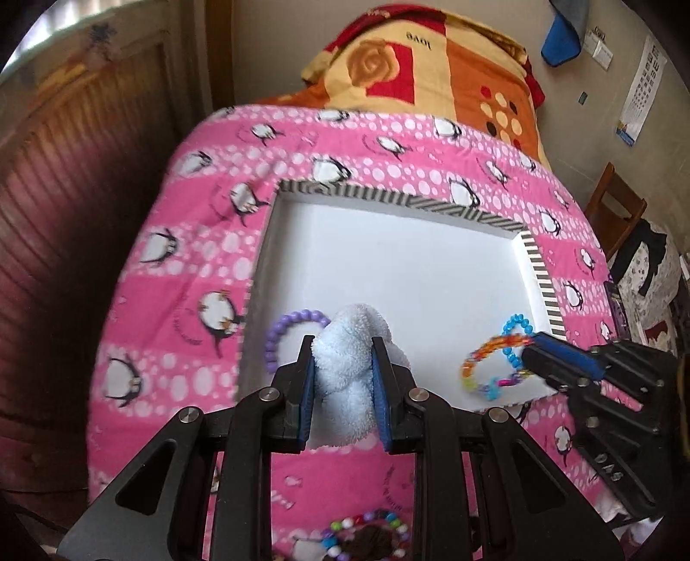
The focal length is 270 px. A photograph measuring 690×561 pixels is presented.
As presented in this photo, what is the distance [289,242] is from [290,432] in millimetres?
219

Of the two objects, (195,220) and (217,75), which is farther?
(217,75)

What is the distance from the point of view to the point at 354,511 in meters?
0.154

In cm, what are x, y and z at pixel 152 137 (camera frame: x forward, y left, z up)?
(35.3, 35.8, 27.5)

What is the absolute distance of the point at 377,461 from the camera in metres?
0.178

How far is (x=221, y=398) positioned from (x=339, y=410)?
139mm

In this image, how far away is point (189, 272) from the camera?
0.229 metres

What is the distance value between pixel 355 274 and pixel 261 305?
9.5 cm

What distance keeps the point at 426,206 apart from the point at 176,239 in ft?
0.920

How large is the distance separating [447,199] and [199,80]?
0.593m

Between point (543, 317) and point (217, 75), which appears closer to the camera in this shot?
point (543, 317)

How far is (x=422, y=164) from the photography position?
1.132ft

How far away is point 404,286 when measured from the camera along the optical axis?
26.0 cm

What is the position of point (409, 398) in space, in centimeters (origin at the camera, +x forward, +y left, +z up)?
(7.6, -2.1, -3.6)

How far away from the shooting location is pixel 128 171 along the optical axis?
317 mm

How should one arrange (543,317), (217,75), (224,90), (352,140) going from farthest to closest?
(224,90) > (217,75) > (352,140) > (543,317)

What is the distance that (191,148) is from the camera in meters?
0.307

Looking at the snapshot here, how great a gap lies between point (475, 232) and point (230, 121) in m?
0.400

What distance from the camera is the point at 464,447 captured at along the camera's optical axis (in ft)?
0.210

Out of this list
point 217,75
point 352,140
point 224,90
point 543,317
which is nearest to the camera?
point 543,317

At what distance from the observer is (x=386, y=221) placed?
29.8 cm

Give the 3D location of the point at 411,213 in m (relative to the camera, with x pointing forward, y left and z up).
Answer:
(0.300, -0.082, 0.082)

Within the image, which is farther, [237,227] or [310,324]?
[237,227]
